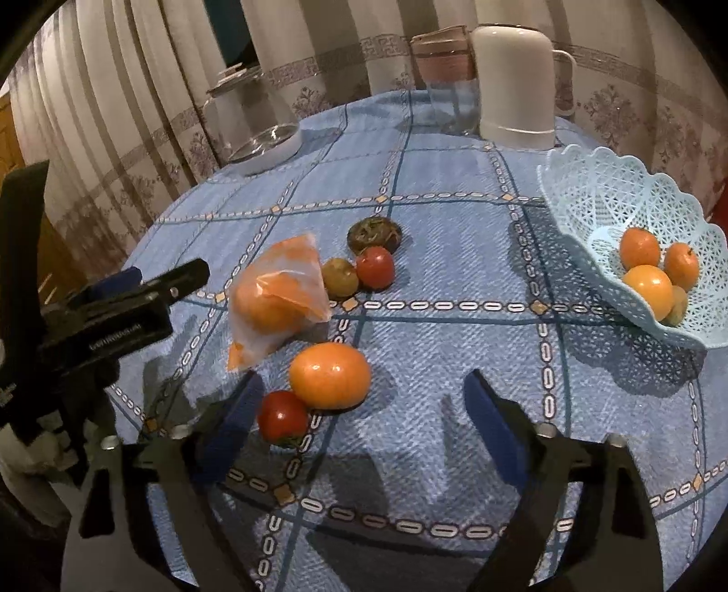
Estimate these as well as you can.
farther from lens, the big orange fruit seen at (330, 376) or the point at (579, 205): The point at (579, 205).
camera-to-blue checked cloth seen at (433, 410) distance: 133 mm.
viewer distance to the blue basket seen at (587, 181): 179 mm.
